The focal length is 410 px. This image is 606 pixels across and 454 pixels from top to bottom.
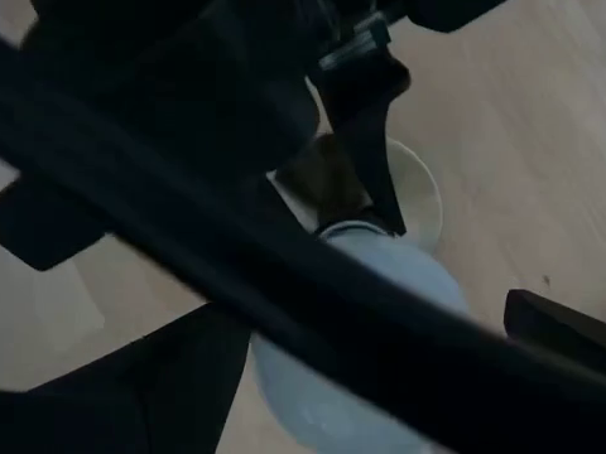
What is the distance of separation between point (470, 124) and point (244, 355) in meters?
0.229

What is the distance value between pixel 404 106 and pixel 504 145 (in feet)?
0.234

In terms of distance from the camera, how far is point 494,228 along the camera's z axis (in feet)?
0.860

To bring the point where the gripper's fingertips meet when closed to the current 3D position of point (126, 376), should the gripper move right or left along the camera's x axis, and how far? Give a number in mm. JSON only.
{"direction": "left", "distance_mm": 46}

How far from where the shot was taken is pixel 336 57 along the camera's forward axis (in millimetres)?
132

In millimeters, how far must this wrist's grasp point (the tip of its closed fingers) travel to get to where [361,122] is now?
60

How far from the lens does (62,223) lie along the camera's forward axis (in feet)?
0.461

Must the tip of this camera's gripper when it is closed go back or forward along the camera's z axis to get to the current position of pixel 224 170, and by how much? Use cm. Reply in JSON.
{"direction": "back", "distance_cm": 2.6}

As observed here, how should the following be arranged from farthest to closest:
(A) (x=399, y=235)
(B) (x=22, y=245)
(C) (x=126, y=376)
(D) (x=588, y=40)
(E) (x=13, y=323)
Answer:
(E) (x=13, y=323) → (D) (x=588, y=40) → (A) (x=399, y=235) → (B) (x=22, y=245) → (C) (x=126, y=376)

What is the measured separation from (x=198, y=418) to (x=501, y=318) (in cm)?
23.8

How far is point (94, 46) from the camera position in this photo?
0.072 metres

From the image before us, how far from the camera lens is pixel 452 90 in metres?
0.268

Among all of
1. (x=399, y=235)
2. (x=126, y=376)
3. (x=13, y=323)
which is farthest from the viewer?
(x=13, y=323)

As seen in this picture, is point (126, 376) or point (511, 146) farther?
point (511, 146)

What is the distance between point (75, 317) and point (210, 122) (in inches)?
11.06

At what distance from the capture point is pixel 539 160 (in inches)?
10.18

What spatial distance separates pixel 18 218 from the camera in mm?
139

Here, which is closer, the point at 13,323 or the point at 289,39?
the point at 289,39

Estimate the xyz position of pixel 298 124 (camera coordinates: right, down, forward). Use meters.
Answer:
(-0.001, -0.020, 0.079)

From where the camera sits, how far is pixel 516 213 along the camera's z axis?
0.854 feet

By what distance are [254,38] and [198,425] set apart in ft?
0.231

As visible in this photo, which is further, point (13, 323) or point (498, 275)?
point (13, 323)

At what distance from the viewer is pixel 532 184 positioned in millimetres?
259

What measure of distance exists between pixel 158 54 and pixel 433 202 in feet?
0.754

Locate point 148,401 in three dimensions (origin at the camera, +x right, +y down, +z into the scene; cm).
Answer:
(-2.3, 2.6, 6.2)

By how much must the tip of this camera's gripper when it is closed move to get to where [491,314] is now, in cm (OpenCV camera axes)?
(10.5, 3.9, 15.4)

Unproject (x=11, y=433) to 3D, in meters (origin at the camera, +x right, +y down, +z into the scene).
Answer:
(-0.027, 0.020, 0.041)
